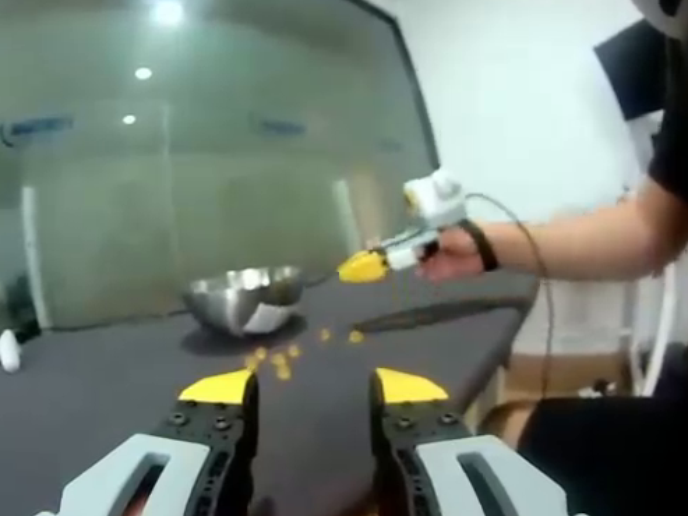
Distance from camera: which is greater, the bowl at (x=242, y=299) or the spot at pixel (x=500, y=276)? The spot at pixel (x=500, y=276).
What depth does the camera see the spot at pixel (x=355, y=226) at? ~1178 mm.
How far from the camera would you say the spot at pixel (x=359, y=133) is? ~1208 mm.
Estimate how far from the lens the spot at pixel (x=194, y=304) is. ~370 mm.
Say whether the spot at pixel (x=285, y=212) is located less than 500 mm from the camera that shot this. No.
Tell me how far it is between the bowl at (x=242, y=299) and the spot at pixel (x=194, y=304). ~80 mm.
